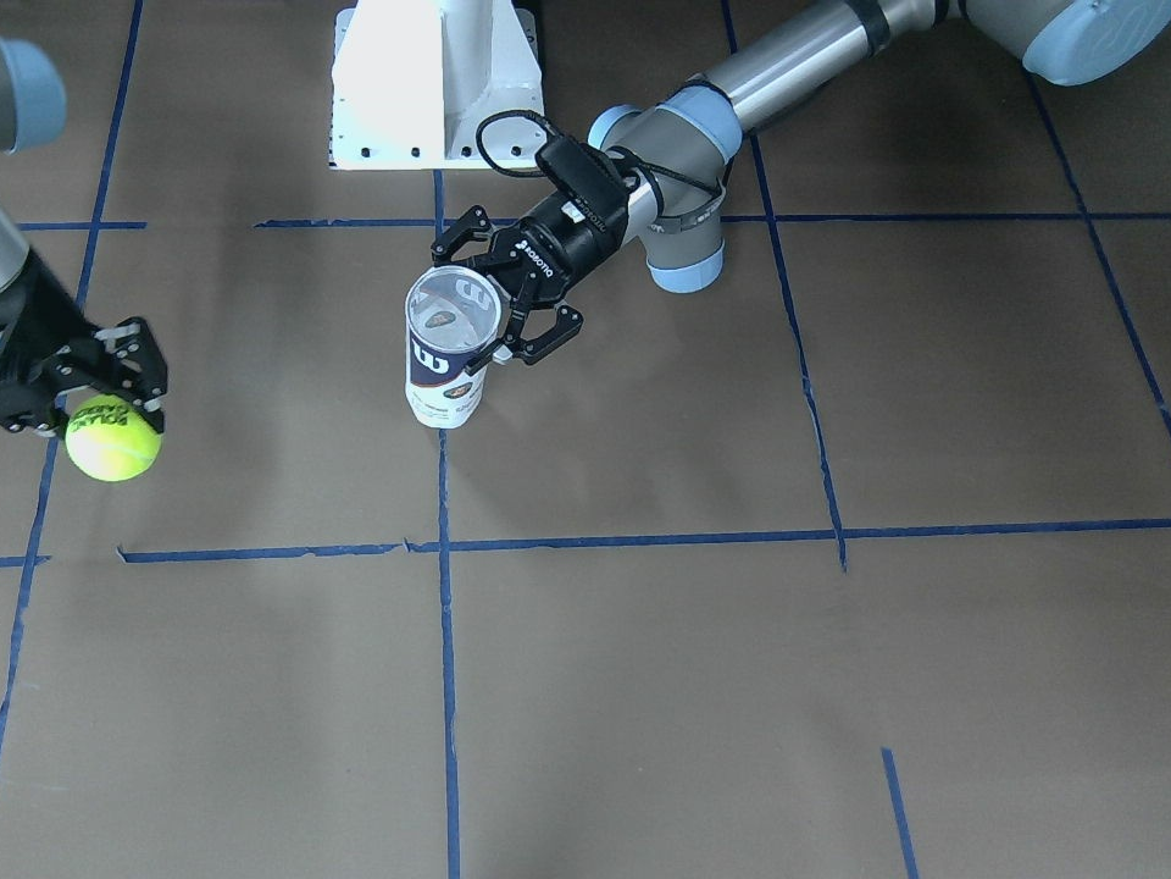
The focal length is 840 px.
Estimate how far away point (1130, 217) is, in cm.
105.5
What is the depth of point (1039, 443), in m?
0.91
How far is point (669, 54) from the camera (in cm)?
112.8
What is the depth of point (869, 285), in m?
0.99
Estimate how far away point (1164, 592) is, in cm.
85.0
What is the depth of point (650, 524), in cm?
85.3
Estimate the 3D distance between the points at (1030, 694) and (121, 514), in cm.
89.9
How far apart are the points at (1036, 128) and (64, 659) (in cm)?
131.0
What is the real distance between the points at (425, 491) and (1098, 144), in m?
0.98
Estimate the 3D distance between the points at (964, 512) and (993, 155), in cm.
50.5
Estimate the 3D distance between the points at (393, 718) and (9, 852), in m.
0.34
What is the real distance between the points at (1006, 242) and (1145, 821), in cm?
64.1
